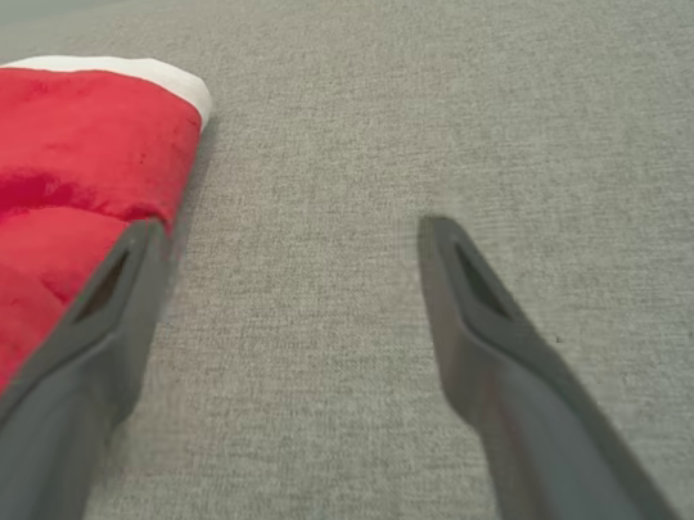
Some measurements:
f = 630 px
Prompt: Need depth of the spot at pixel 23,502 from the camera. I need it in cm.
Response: 6.3 centimetres.

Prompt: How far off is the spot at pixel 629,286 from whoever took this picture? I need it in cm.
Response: 17.5 centimetres.

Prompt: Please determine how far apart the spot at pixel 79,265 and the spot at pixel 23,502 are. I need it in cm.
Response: 11.3 centimetres.

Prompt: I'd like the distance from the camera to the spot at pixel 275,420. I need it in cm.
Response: 16.4 centimetres.

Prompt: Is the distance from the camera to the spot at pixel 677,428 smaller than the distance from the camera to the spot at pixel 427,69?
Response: Yep.

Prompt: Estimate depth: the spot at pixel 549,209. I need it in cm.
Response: 19.5 centimetres.

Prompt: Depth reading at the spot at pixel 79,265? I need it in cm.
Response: 16.7 centimetres.

